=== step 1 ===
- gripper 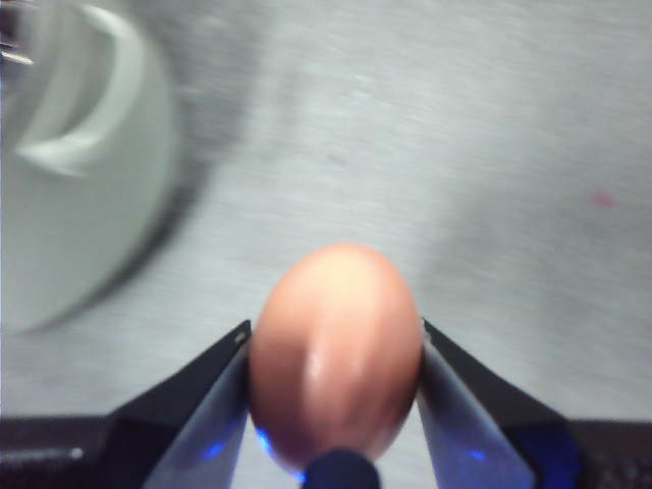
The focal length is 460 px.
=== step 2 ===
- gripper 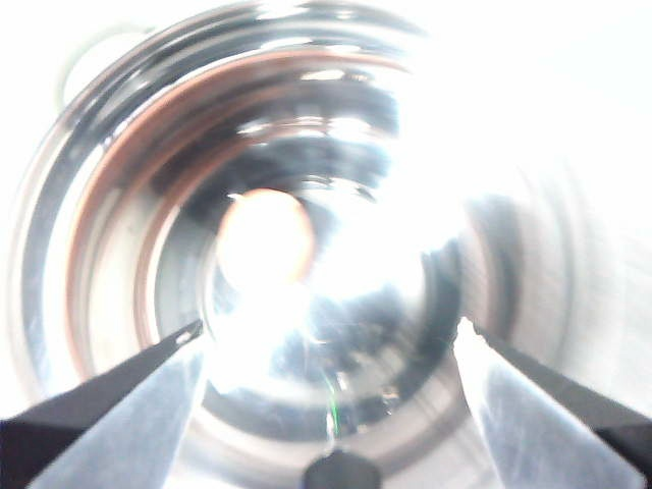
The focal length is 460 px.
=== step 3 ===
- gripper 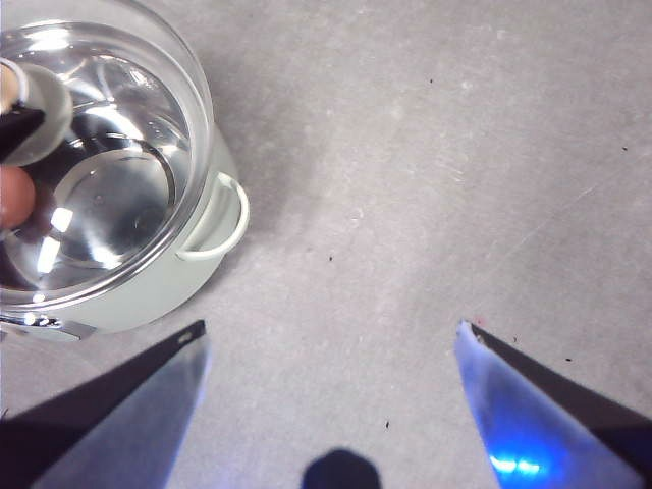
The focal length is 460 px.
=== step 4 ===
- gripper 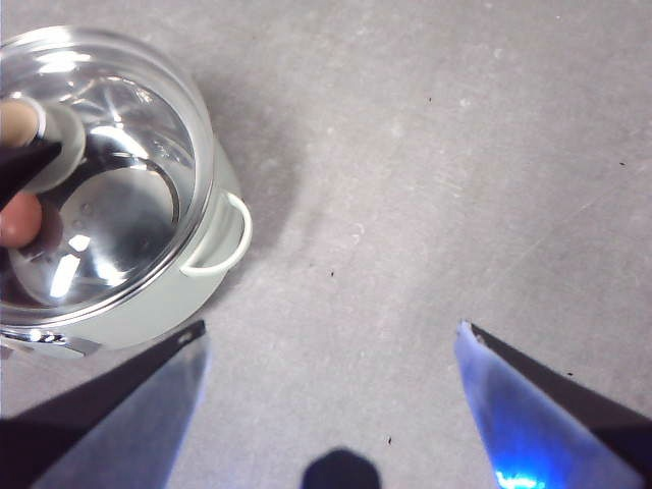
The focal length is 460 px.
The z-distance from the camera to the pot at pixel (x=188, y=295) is 39 centimeters.
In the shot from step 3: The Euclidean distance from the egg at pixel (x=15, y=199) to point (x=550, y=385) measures 45 centimeters.
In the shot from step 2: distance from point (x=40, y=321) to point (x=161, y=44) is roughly 13 centimeters
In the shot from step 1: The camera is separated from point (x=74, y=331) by 30 centimeters.
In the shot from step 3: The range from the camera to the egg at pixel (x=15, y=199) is 39 centimeters.
